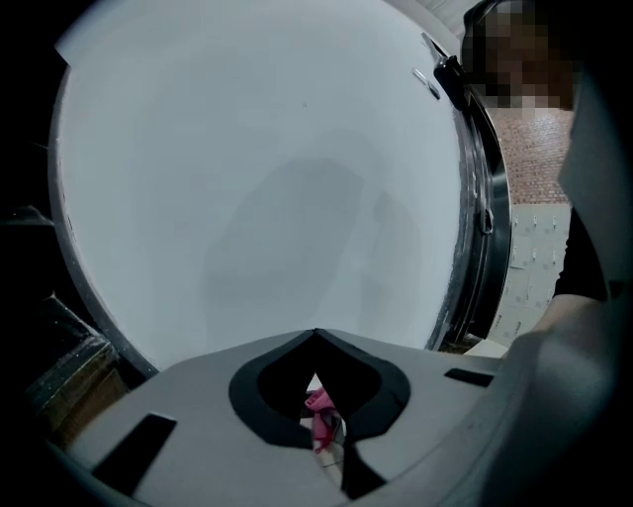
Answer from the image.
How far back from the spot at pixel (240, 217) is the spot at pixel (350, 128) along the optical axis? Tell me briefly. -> 2.0 inches more distance.
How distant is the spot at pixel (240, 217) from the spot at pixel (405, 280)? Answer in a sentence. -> They're about 14.5 inches apart.
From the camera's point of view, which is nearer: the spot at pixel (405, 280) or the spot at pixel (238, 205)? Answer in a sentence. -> It looks like the spot at pixel (238, 205) is nearer.
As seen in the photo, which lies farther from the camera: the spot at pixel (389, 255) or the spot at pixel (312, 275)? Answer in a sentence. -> The spot at pixel (389, 255) is further away.
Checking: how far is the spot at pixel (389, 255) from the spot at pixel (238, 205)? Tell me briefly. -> ~11.8 inches
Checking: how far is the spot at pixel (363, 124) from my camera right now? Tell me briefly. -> Approximately 10.6 inches.
